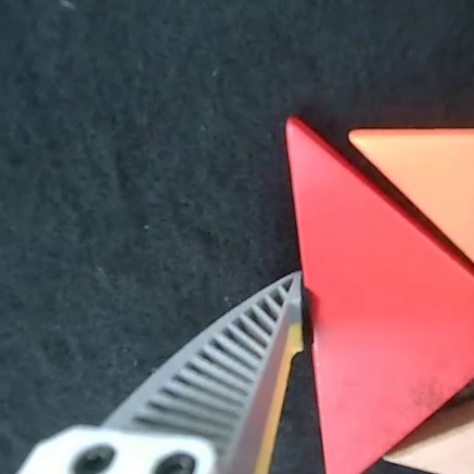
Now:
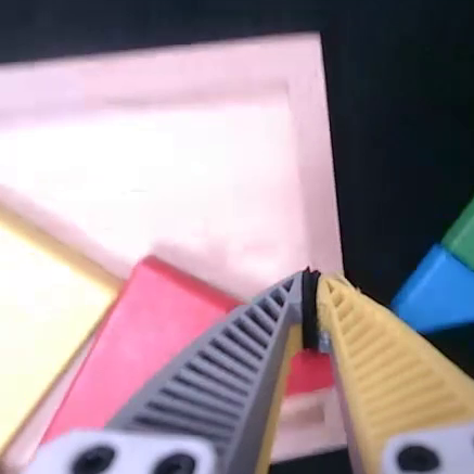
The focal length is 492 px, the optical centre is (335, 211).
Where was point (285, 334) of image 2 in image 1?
on the gripper
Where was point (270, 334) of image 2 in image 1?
on the gripper
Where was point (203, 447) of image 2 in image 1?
on the gripper
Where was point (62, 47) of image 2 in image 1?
out of view
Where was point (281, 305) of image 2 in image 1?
on the gripper
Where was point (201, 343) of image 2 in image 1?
on the gripper
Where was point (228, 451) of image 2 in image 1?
on the gripper
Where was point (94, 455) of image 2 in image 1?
on the gripper
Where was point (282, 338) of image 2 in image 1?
on the gripper
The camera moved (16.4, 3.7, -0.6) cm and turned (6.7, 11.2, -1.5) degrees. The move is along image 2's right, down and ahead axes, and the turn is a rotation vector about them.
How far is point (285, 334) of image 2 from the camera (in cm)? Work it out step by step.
In image 1: it moves with the camera, so can't triangulate
Depth by eye ≈ 10.8 cm
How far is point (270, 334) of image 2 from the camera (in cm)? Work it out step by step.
In image 1: it moves with the camera, so can't triangulate
Depth by eye ≈ 10.7 cm
